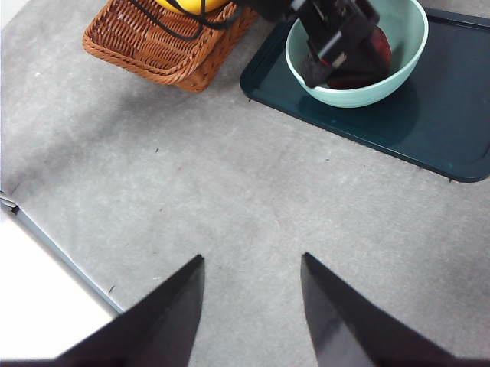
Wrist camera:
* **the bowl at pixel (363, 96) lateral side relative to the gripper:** Right
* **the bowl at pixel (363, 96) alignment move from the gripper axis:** 0.093 m right; 0.034 m up
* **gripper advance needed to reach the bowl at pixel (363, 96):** 0.192 m
